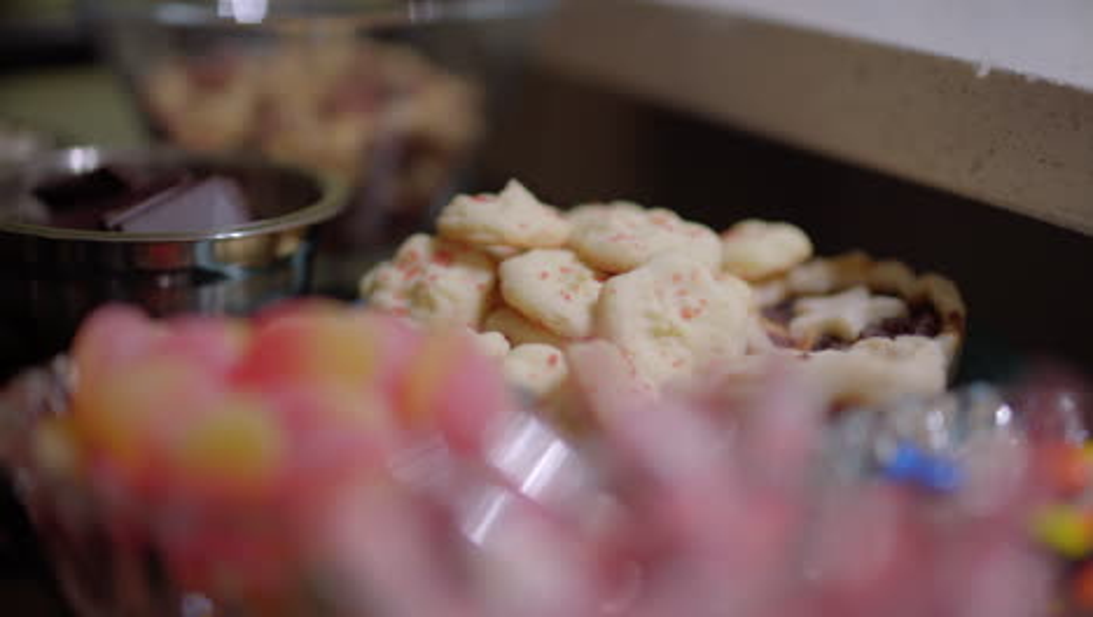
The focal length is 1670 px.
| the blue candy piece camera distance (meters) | 0.347 |
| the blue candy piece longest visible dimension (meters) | 0.017 |
